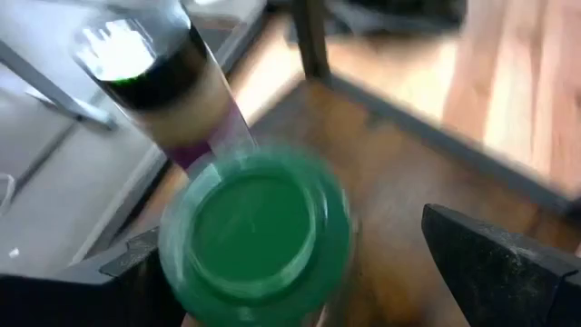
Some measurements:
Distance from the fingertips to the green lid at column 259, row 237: 0.05m.
